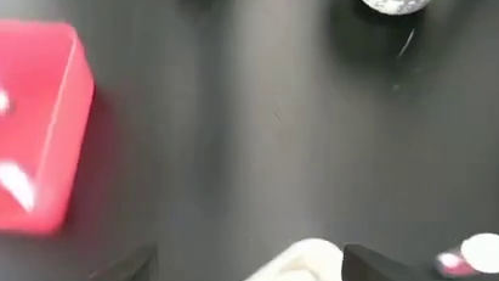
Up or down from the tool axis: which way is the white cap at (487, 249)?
Down.
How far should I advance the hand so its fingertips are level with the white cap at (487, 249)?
Around 14 cm.
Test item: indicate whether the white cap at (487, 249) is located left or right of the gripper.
Right.
